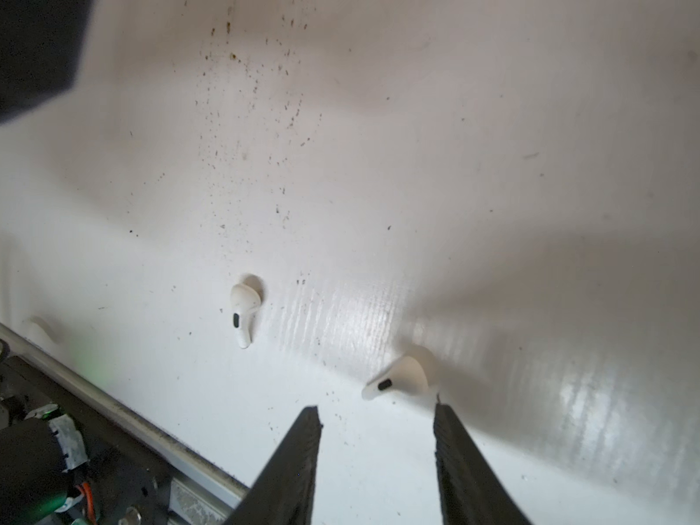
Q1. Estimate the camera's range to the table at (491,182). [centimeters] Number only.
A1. 10.5

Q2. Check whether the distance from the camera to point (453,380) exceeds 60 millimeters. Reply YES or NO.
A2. YES

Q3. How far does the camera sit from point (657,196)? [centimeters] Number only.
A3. 8.5

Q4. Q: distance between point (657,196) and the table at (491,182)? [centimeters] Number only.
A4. 5.0

